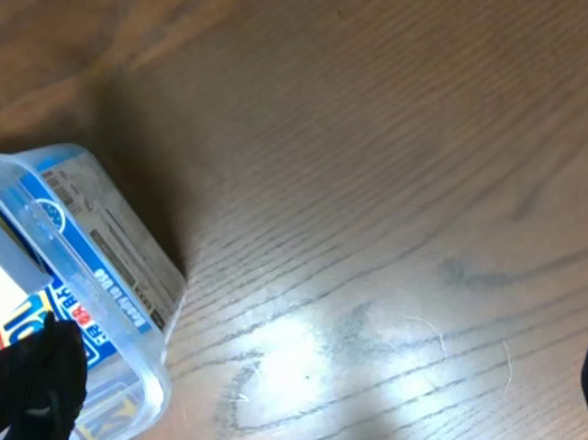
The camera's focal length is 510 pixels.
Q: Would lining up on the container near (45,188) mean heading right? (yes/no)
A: No
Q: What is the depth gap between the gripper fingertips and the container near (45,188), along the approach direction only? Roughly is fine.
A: 11 cm
